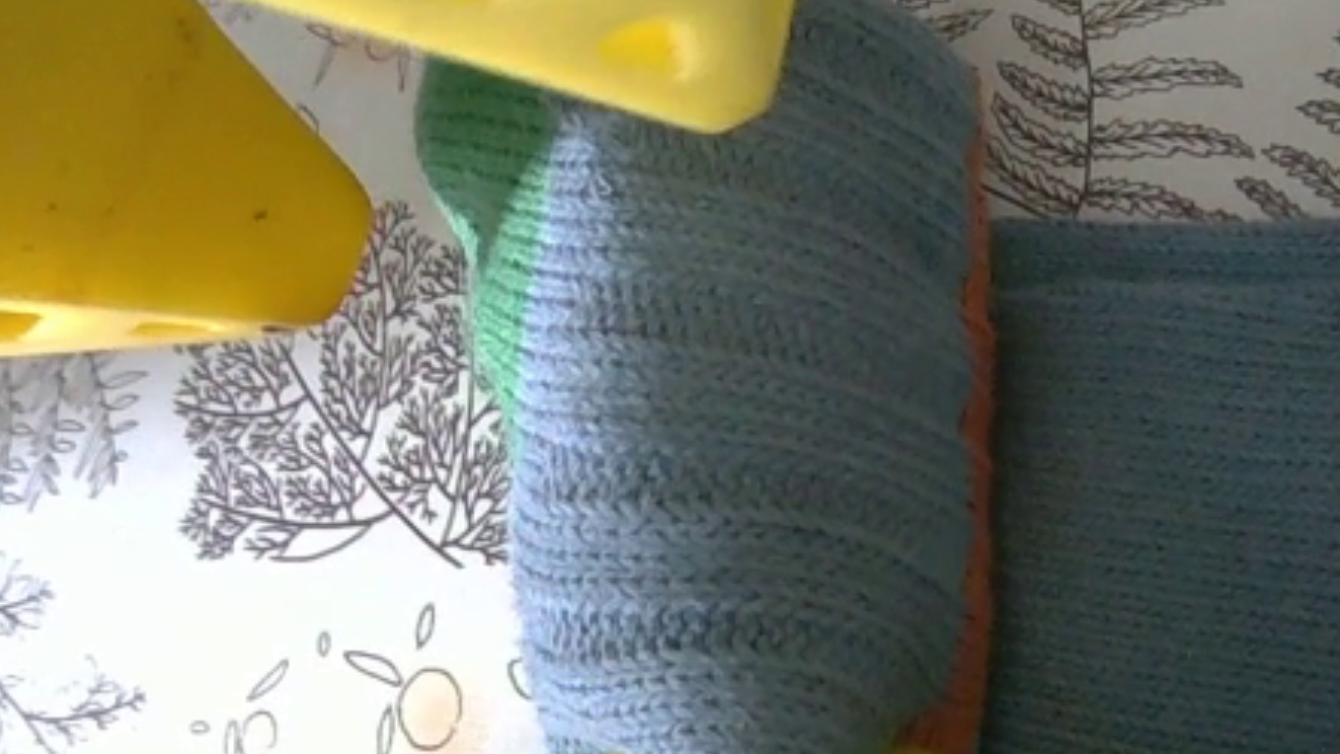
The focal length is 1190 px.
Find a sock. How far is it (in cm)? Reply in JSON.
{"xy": [727, 351], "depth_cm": 8.4}
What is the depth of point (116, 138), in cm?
9.5
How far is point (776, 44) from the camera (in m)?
0.060
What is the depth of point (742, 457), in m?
0.083
